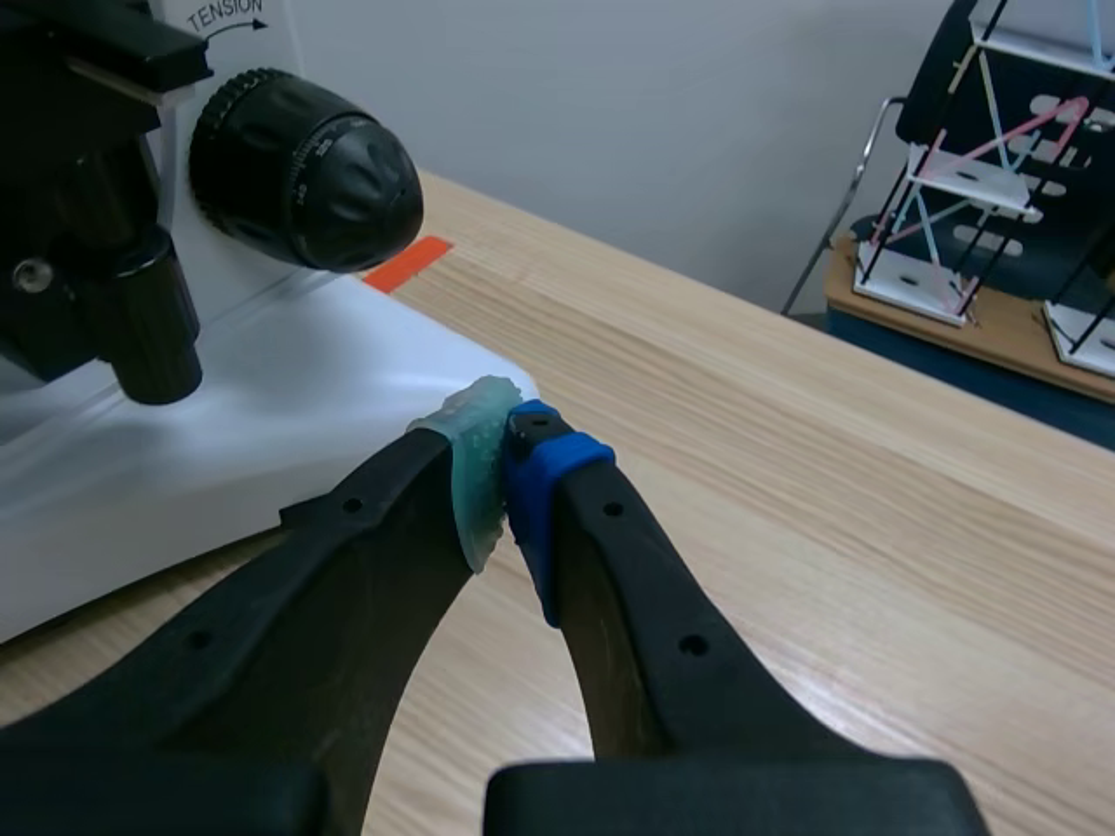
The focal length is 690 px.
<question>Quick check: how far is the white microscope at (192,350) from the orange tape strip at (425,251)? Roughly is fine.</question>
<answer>About 242 mm apart.</answer>
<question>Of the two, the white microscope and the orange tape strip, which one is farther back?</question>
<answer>I'd go with the orange tape strip.</answer>
